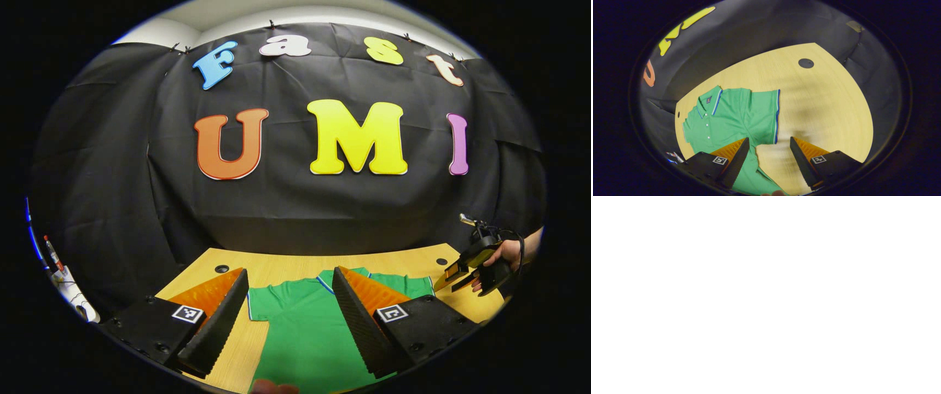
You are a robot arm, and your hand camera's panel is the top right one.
What's the distance from my viewpoint to pixel (753, 154) in m? Leave out the unit.
Answer:
0.184
Camera-to-pixel (756, 113) range in m? Leave out the unit.
Answer:
0.231
In this image, which is closer: the wooden table at (824, 109) or the green polo shirt at (728, 119)?
Answer:
wooden table
What depth does the camera see pixel (813, 87) at in m? Leave out the unit.
Answer:
0.214
What's the camera's distance to pixel (716, 119) in m? Leave out the unit.
Answer:
0.257
Distance of the wooden table at (824, 109) relative to the green polo shirt at (728, 119) in m? Leave out the unit.
Answer:
0.274
depth of pixel (697, 111) relative to pixel (840, 118), how much more
(Unit: m) Leave out the unit.
Answer:
0.147
How far off is pixel (717, 123) from whoever took this picture in m? Leave out the unit.
Answer:
0.249
